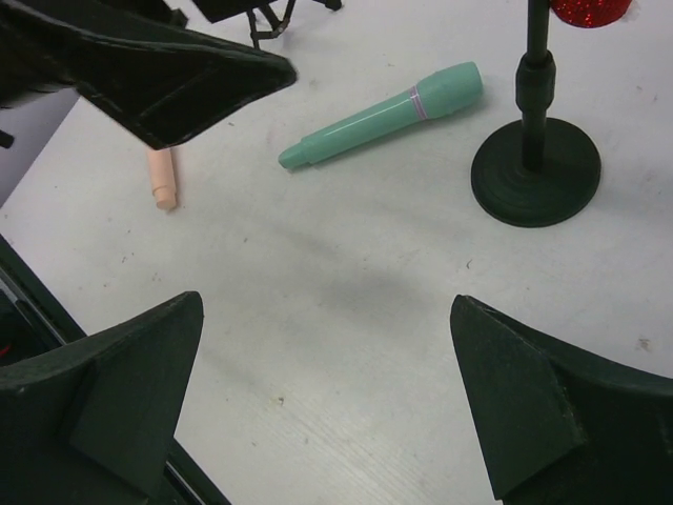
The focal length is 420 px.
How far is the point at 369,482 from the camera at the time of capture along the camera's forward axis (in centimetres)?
35.3

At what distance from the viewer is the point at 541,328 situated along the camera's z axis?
342mm

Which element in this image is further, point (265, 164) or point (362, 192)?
point (265, 164)

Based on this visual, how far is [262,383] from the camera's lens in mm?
425

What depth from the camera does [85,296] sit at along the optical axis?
576mm

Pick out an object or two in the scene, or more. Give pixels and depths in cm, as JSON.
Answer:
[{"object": "pink microphone", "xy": [161, 177], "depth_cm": 55.5}, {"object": "green microphone", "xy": [384, 112], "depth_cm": 43.8}]

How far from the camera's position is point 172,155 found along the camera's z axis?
0.601 meters

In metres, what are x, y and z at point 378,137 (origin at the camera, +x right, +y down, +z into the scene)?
(0.048, -0.125, 0.454)

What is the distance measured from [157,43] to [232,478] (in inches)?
15.23

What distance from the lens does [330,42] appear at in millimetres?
552

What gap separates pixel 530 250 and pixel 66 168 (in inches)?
28.79

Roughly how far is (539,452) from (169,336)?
9.8 cm

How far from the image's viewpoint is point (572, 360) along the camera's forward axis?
0.086 meters

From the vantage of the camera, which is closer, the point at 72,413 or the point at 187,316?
the point at 72,413

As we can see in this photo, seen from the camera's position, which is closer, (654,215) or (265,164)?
(654,215)

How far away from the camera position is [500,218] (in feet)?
1.253

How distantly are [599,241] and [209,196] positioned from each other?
440 mm

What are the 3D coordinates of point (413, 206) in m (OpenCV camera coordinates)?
(0.081, -0.045, 0.424)
